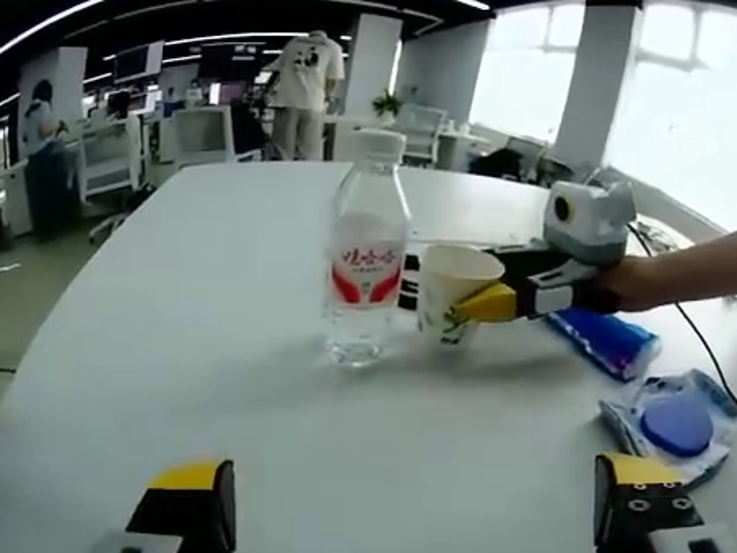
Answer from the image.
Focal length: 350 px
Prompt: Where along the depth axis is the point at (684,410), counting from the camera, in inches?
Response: Roughly 8.4 in.

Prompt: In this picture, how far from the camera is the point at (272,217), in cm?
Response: Looks like 54.3 cm.

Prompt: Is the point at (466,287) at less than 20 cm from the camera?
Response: No

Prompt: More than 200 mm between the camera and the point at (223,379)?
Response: Yes

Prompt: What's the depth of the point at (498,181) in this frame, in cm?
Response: Estimated at 109.5 cm.

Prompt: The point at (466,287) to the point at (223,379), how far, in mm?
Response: Roughly 200 mm in a straight line.

